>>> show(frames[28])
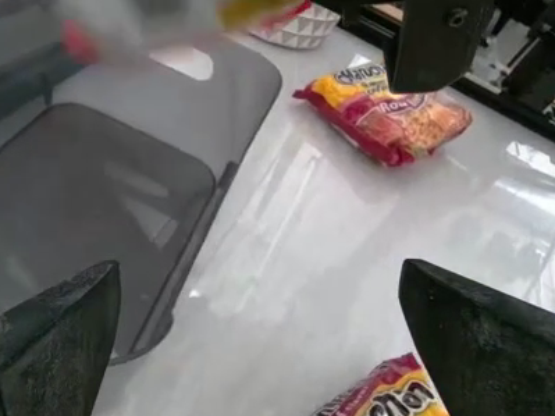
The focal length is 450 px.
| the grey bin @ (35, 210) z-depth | 221 mm. |
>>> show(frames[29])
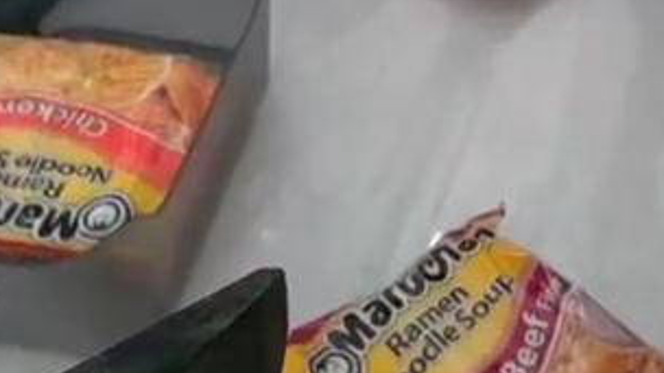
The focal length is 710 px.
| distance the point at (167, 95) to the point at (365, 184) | 96 mm. |
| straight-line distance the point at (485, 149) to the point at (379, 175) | 56 mm. |
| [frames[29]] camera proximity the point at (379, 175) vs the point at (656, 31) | The point at (379, 175). |
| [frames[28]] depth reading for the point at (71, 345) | 78 mm. |
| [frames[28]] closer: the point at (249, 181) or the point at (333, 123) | The point at (249, 181). |
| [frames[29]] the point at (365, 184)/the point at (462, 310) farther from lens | The point at (365, 184). |
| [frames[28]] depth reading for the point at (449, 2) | 115 mm. |
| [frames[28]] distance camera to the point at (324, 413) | 196 mm. |
